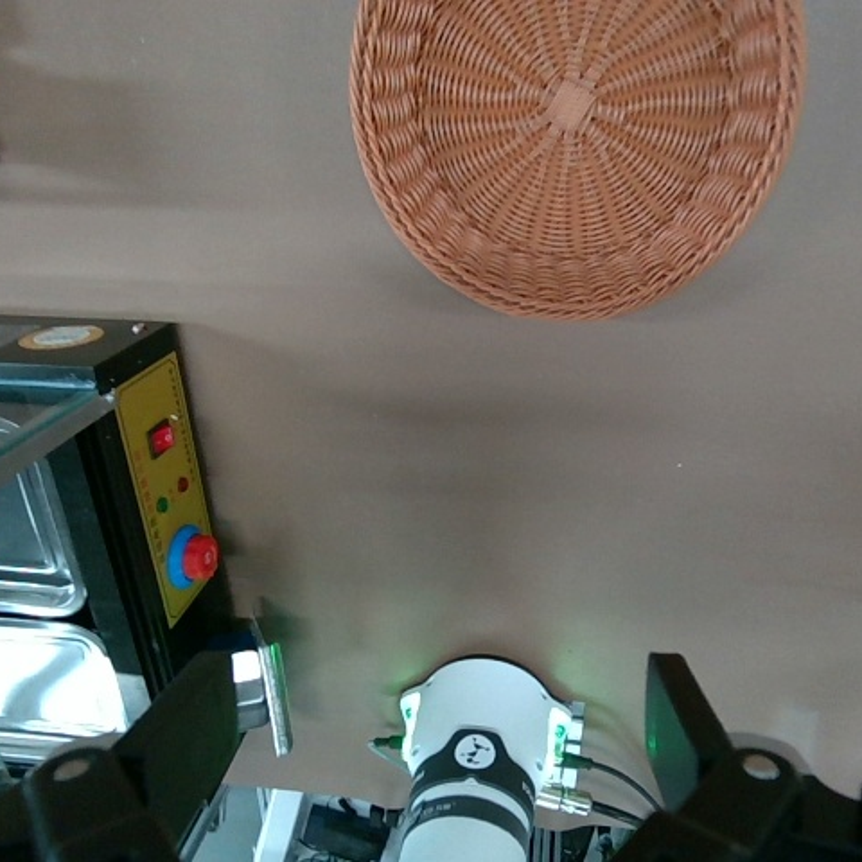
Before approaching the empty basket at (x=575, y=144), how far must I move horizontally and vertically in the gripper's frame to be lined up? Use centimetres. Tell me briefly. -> The gripper should go 7.0 cm right and 20.8 cm up.
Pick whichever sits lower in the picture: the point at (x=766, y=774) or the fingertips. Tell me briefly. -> The point at (x=766, y=774) is lower in the picture.
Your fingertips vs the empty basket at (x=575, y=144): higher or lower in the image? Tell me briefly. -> In the image, the fingertips appear lower than the empty basket at (x=575, y=144).
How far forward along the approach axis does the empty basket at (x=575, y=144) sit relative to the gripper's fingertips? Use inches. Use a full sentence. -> The gripper's remaining advance to be level with the empty basket at (x=575, y=144) is 15.1 in.
